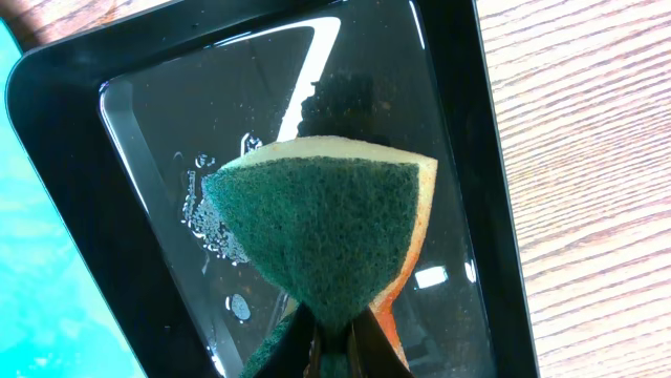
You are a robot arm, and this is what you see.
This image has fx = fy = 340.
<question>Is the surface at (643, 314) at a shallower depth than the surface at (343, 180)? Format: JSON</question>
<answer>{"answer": false}</answer>
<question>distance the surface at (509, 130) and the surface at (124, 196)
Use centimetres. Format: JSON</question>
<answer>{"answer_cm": 20.6}</answer>
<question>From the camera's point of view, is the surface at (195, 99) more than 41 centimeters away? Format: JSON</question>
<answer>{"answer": false}</answer>
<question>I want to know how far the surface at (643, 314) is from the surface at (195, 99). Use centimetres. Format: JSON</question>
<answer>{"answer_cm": 27.8}</answer>
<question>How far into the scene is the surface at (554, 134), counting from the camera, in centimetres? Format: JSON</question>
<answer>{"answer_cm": 17.2}</answer>
